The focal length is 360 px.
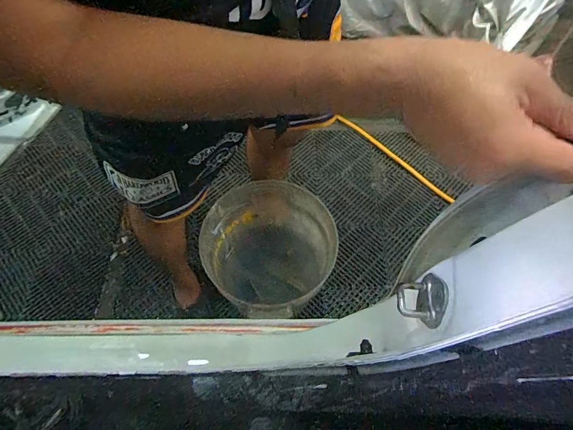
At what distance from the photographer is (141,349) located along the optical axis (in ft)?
2.227

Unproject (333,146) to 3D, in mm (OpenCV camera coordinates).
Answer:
(170, -243, 1298)

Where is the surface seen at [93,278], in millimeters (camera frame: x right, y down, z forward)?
(-556, 182, 1044)

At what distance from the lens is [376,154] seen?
1295 millimetres

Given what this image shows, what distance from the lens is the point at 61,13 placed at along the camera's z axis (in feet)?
0.727

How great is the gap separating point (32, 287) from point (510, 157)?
3.874 ft

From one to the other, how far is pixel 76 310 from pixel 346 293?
2.418 feet

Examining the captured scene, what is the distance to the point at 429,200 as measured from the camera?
3.897ft

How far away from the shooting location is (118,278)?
1.045m

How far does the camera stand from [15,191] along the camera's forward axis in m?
1.151

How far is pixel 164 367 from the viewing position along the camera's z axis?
0.649 meters

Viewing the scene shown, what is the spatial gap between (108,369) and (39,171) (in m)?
0.863

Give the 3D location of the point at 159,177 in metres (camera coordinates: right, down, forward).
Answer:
(-0.182, -0.053, 0.520)

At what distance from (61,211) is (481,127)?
125.1 centimetres

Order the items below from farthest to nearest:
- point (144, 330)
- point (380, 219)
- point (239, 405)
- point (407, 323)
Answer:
point (380, 219) → point (144, 330) → point (239, 405) → point (407, 323)

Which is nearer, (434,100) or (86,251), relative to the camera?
(434,100)

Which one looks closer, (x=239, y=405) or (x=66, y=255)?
(x=239, y=405)

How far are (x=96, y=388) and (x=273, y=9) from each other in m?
0.619

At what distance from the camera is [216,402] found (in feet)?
1.834

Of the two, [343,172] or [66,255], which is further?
[343,172]

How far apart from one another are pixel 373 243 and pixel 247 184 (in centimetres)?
46.8

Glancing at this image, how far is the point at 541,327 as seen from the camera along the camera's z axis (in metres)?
0.178

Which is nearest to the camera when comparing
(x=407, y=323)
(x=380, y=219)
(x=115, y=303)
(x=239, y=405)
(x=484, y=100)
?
(x=484, y=100)
